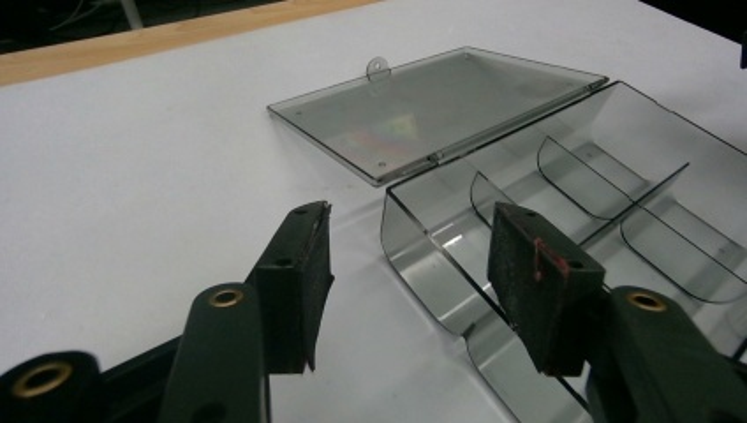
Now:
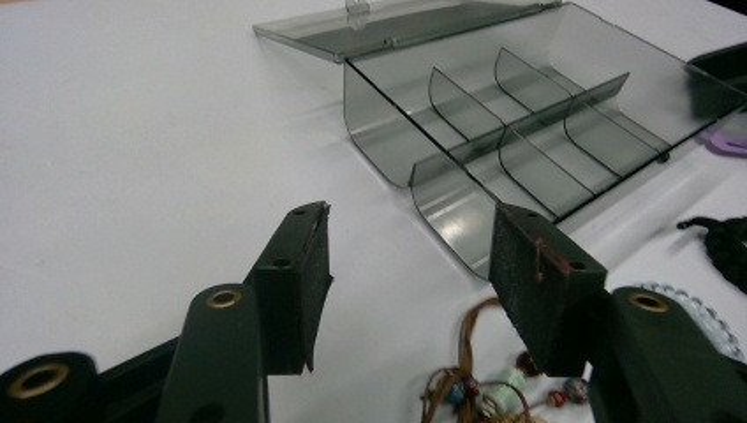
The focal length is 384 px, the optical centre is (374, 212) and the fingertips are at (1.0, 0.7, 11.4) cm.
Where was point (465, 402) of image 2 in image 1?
out of view
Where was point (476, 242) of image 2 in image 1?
out of view
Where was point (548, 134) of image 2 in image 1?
[604, 239]
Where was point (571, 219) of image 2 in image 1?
out of view
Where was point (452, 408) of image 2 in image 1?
out of view
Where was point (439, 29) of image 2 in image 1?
[486, 134]
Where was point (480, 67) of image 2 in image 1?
[522, 157]
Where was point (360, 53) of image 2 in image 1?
[402, 179]
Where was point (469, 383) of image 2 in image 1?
out of view
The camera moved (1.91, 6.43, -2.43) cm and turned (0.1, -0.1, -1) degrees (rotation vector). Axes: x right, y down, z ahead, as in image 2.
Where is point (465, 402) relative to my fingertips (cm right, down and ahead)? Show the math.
Match in image 1: out of view, so can't triangulate
Depth ~ 12.8 cm
Right of the camera = (x - centre x) * depth / focal length = (465 - 374) * 12.8 / 384 = 3.0 cm
Down from the camera = (y - centre y) * depth / focal length = (402 - 212) * 12.8 / 384 = 6.3 cm
Offset = (right, down, depth) - fingertips = (3.0, 6.3, 12.8) - (1.0, 0.7, 11.4) = (2.0, 5.6, 1.4) cm
Between the fingers? no
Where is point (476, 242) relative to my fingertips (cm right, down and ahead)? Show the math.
Match in image 1: out of view, so can't triangulate
Depth ~ 15.7 cm
Right of the camera = (x - centre x) * depth / focal length = (476 - 374) * 15.7 / 384 = 4.2 cm
Down from the camera = (y - centre y) * depth / focal length = (242 - 212) * 15.7 / 384 = 1.2 cm
Offset = (right, down, depth) - fingertips = (4.2, 1.2, 15.7) - (1.0, 0.7, 11.4) = (3.2, 0.5, 4.3) cm
Between the fingers? no
